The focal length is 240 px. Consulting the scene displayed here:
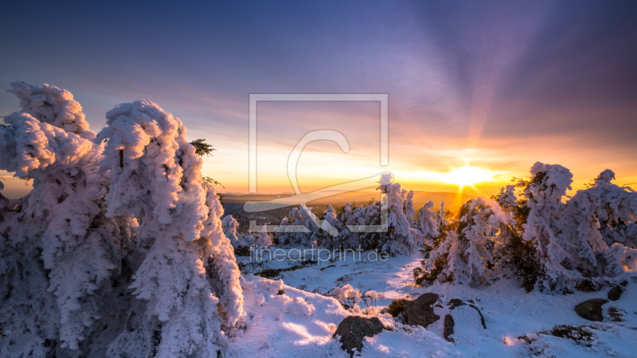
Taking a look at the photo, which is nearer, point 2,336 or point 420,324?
point 2,336

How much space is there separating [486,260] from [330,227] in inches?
1032

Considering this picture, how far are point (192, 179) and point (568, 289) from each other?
1692cm

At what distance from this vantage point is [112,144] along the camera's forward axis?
476cm

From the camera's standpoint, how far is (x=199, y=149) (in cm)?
772

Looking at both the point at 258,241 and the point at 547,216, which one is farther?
the point at 258,241

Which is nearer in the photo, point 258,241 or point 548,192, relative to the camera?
point 548,192

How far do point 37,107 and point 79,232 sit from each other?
130 inches

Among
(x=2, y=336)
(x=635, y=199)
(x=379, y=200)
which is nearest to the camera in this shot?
(x=2, y=336)

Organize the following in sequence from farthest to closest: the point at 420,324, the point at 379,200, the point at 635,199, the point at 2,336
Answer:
the point at 379,200 > the point at 635,199 > the point at 420,324 > the point at 2,336

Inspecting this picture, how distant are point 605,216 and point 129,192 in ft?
68.0

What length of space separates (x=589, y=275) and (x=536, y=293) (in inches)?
151

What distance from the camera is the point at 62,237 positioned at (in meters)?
5.64

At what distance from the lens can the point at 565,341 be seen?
705 cm

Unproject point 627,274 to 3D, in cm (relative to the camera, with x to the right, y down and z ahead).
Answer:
(1428, 440, 1126)

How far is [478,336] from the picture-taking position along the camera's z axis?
837 centimetres

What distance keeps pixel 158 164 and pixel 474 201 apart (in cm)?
1512

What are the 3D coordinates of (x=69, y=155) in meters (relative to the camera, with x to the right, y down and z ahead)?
(-5.78, -0.55, 5.65)

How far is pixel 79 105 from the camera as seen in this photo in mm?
6680

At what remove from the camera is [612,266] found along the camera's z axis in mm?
12023

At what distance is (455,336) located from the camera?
26.9 feet

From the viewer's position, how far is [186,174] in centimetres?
603

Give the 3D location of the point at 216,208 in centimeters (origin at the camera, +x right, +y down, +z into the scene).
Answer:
(-280, 80, 666)
